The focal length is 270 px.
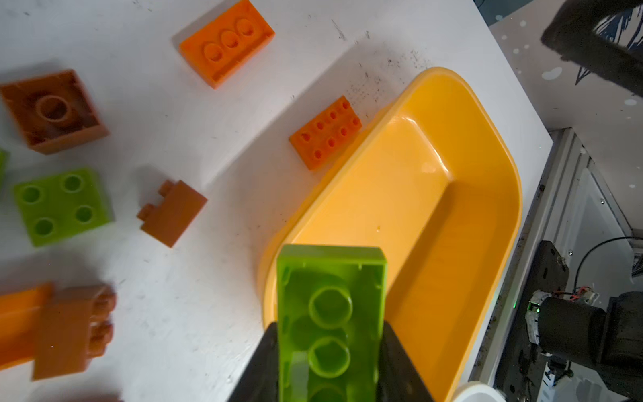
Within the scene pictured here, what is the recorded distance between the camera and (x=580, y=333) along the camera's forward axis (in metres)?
0.297

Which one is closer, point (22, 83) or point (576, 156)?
point (22, 83)

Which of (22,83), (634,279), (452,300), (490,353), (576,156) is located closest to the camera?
(22,83)

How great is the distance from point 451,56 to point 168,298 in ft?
1.200

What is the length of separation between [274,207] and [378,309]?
14.5 cm

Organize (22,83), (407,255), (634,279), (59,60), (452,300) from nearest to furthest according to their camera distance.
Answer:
(22,83), (59,60), (452,300), (407,255), (634,279)

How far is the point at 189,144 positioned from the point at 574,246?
1.806 ft

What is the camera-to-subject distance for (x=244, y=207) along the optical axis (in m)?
0.204

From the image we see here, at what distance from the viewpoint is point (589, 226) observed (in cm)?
44.9

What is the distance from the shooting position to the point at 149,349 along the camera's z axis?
0.579 feet

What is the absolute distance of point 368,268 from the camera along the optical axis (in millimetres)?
79

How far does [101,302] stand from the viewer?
14.9 centimetres

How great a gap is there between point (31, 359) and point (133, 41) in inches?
6.82

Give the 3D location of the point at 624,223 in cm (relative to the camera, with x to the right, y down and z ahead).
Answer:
(58.9, 4.0, 51.7)

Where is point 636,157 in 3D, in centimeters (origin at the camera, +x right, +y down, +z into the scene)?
(51.3, -6.6, 42.5)

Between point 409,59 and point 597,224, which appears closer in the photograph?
point 409,59

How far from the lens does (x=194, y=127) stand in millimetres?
190

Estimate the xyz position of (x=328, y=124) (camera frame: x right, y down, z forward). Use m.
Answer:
(0.006, -0.061, 0.225)

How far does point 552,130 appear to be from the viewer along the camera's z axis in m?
0.474

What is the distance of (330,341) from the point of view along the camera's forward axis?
82 mm

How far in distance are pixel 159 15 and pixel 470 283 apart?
1.014ft

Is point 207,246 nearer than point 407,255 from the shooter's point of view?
Yes

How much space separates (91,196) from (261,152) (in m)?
0.104
